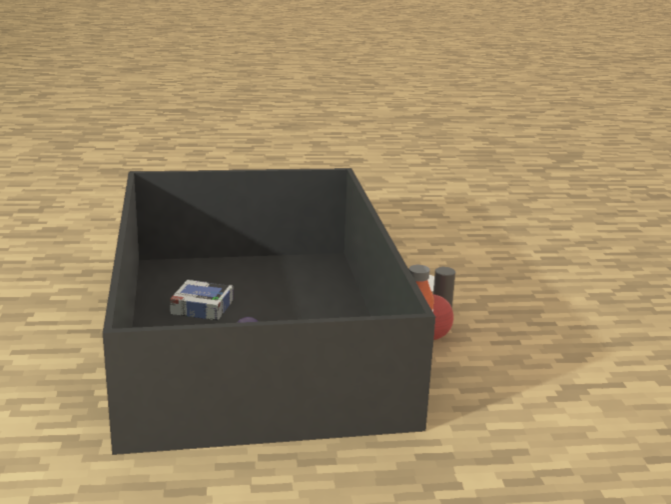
> Is point (369, 386) set back farther from the camera than point (110, 196)?
a. No b. Yes
a.
> At what distance from the camera does point (186, 307) appear?
a. 0.85 meters b. 1.44 meters c. 0.50 meters
b.
> I'm trying to figure out if point (626, 211) or the box near (202, 300) is closer to the camera. Which?
a. the box near (202, 300) b. point (626, 211)
a.
> Camera-to-point (194, 437) range?
a. 1.12 meters b. 0.24 meters c. 0.52 meters d. 2.43 meters
a.
> i need the depth for point (202, 360)
a. 1.08 meters b. 0.66 meters
a.
